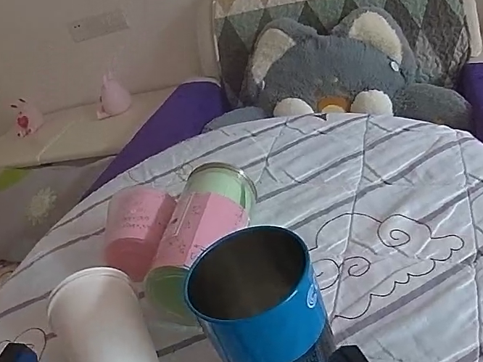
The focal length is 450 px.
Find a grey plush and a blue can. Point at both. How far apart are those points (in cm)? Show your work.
Grey plush: pixel (311, 67), depth ≈ 90.9 cm
Blue can: pixel (251, 289), depth ≈ 24.2 cm
Gap in the image plane ≈ 47.3 cm
Depth gap = 90.9 − 24.2 = 66.7 cm
Distance = √(gap in the image plane² + depth gap²) = √(47.3² + 66.7²) = 81.8 cm
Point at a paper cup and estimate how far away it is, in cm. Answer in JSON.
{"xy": [93, 309], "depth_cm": 30.1}
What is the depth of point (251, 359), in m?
0.212
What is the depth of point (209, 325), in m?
0.207
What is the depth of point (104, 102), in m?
1.448
